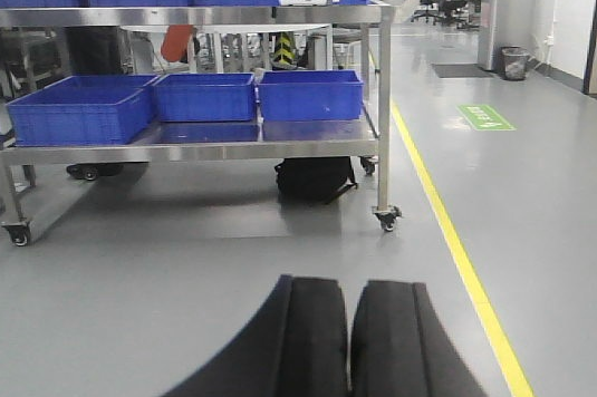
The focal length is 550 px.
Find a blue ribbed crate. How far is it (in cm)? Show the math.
Location: (301, 95)
Edges: (259, 95), (362, 95)
Apparent span = 362 - 259 = 103 px
Physical span: about 43.1 cm
Distance = focal length * physical span / apparent span = 550 * 43.1 / 103 = 230.1 cm
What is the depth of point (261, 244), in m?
2.071
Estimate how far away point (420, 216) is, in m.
2.296
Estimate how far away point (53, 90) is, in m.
2.269
